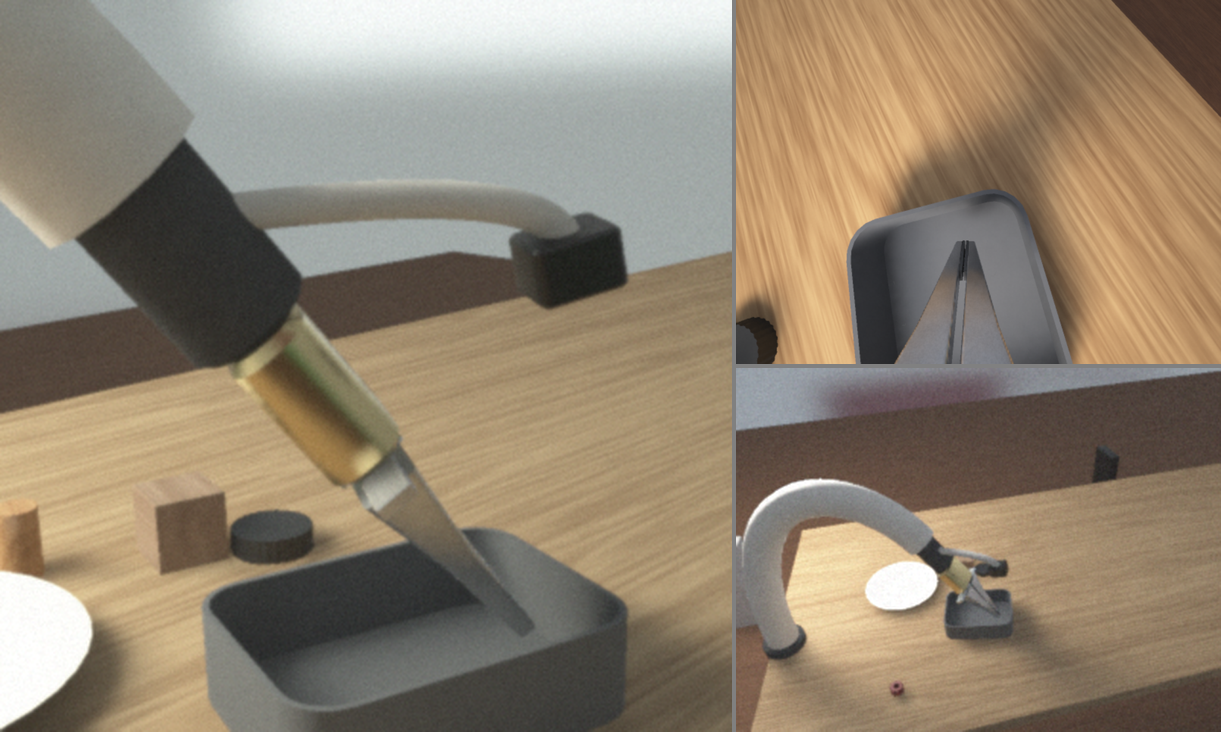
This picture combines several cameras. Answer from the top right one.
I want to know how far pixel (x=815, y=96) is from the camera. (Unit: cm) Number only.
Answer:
21.0
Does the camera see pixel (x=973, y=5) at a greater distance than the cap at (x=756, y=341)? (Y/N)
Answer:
Y.
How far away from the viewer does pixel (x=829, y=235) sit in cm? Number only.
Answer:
17.7
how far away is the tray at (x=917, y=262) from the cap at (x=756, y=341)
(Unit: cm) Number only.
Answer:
12.5
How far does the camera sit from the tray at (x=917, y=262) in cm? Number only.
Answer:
16.3
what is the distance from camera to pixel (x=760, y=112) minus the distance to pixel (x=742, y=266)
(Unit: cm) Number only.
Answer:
3.4
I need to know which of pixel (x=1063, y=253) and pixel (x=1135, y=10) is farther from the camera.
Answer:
pixel (x=1135, y=10)
